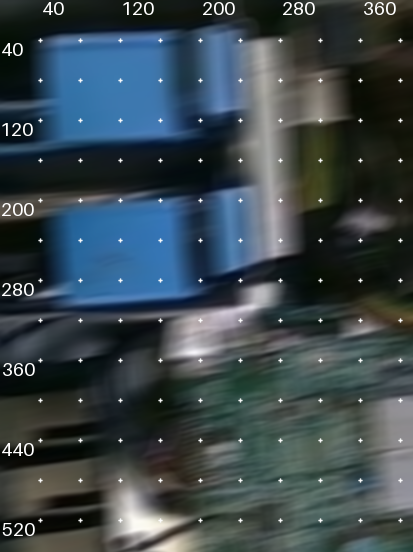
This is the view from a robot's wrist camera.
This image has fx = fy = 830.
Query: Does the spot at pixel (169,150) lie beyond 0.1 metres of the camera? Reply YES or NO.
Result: YES
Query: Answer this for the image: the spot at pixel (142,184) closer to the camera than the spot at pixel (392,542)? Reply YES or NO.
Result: YES
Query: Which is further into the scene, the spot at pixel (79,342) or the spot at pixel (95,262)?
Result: The spot at pixel (79,342) is the farther one.
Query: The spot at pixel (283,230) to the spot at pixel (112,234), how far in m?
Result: approx 0.03 metres
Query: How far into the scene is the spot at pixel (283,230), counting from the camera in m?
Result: That's 0.17 metres.
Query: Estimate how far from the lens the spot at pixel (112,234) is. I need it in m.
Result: 0.17 metres, roughly.
